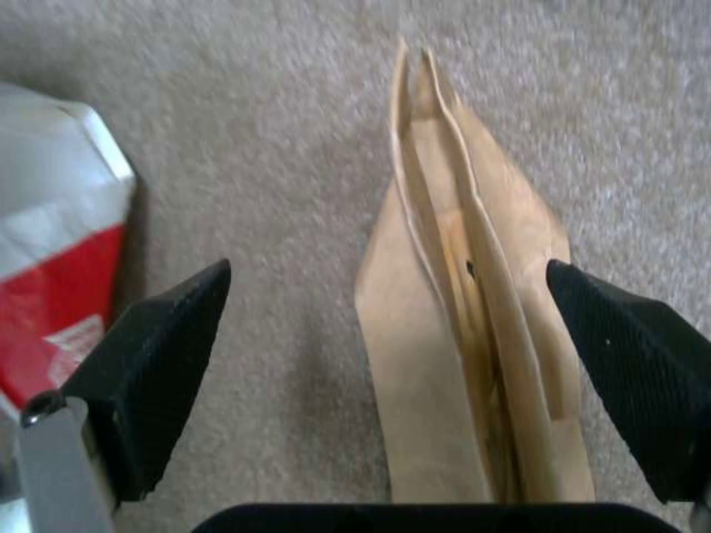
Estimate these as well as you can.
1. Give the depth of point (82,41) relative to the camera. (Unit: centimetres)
20.4 cm.
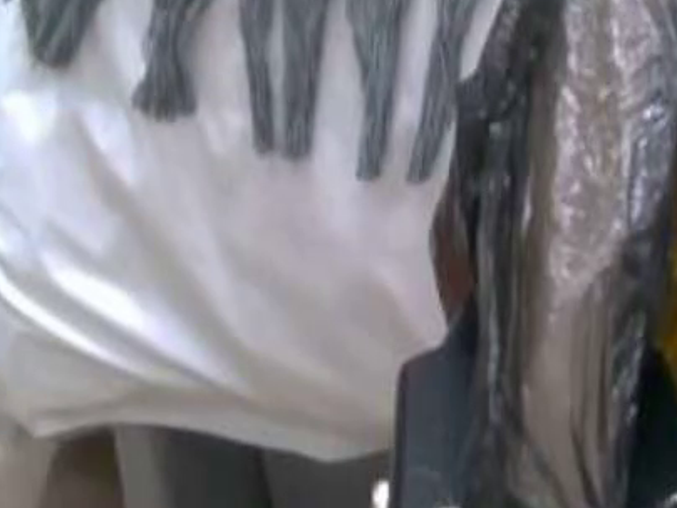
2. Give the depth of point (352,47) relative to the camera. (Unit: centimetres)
43.5 cm.
